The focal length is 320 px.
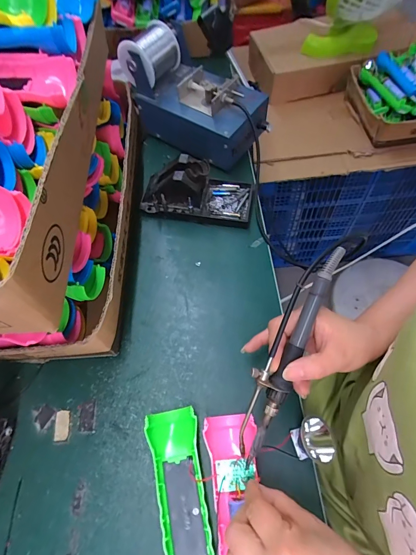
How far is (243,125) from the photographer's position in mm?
446

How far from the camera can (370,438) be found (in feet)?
0.832

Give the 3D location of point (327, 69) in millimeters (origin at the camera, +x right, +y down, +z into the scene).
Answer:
(292, -510, 772)

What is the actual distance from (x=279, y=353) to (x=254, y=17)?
111.5 centimetres

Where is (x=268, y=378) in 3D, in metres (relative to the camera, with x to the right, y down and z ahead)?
(0.054, 0.090, 0.280)

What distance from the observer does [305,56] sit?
75.3 cm

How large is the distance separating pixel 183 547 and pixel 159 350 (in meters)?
0.185

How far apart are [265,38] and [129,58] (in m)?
0.527

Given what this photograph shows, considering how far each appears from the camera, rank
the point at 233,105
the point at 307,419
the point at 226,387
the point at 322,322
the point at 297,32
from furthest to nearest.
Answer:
the point at 297,32
the point at 233,105
the point at 226,387
the point at 307,419
the point at 322,322

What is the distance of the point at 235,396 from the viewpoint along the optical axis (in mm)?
347

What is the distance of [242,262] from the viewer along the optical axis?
0.431 metres

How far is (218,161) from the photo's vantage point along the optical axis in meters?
0.489

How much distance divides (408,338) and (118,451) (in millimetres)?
294

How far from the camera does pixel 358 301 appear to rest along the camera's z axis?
1.137 m

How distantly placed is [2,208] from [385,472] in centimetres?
35.0

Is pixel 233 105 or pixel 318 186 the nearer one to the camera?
pixel 233 105

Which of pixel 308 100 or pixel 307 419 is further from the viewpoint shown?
pixel 308 100

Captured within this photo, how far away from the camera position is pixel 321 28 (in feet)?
2.528

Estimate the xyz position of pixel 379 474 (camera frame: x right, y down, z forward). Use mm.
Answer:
(128, 147, 236)

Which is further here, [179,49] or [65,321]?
[179,49]

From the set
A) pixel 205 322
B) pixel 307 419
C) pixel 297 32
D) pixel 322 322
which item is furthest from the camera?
pixel 297 32

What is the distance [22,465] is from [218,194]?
0.406m

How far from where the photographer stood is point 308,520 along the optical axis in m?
0.239
